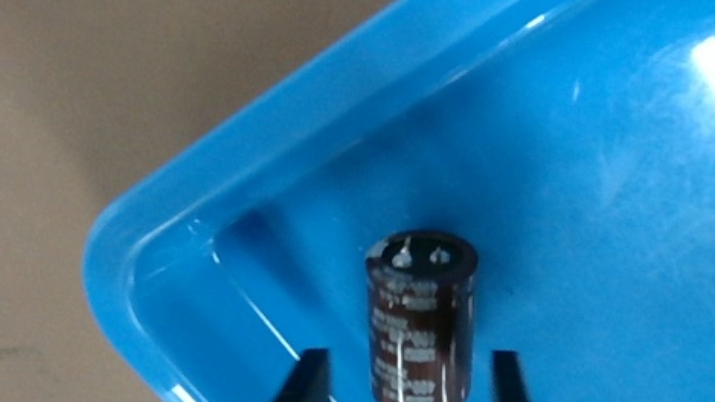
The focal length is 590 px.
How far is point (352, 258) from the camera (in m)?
0.17
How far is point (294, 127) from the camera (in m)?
0.13
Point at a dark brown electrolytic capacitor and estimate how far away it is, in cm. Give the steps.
Location: (421, 271)
Edge pixels: (369, 325), (471, 325)
Size in pixels = 471 - 369 = 102 px
True size ≈ 2.3 cm
Depth = focal length * true size / size in pixels = 590 * 2.3 / 102 = 13.3 cm
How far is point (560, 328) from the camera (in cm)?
17.6
